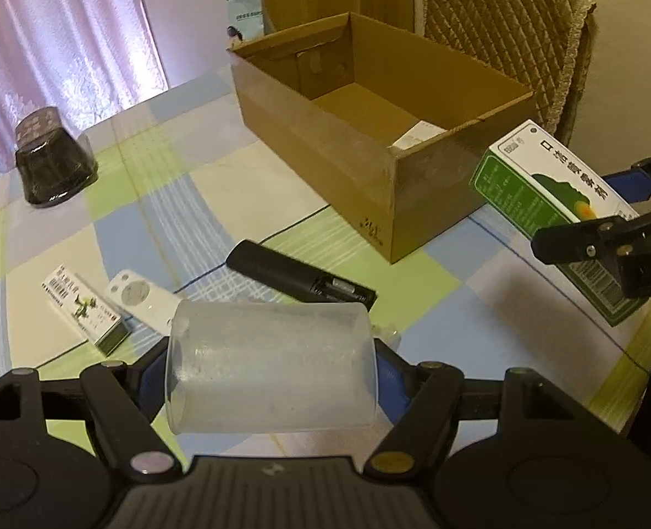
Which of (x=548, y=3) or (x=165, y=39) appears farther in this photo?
(x=165, y=39)

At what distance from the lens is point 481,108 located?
44.8 cm

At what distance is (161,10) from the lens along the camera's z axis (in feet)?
3.452

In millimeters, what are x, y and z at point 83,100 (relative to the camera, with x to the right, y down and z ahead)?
(-903, -620, 1265)

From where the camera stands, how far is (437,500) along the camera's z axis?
5.3 centimetres

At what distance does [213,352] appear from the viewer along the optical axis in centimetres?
12.9

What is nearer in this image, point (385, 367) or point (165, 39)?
point (385, 367)

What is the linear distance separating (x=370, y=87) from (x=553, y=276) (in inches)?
16.31

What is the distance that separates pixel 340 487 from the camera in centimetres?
5.7

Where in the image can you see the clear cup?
[272,367]

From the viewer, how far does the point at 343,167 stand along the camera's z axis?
0.384 metres

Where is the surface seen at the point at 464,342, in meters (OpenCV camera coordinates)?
(0.123, 0.068, 0.343)

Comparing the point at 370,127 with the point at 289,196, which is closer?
the point at 289,196

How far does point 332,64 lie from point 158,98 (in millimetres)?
333

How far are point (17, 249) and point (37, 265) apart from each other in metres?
0.062

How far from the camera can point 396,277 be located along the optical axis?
393 millimetres

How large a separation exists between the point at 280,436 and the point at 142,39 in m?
1.495

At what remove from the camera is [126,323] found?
375 millimetres
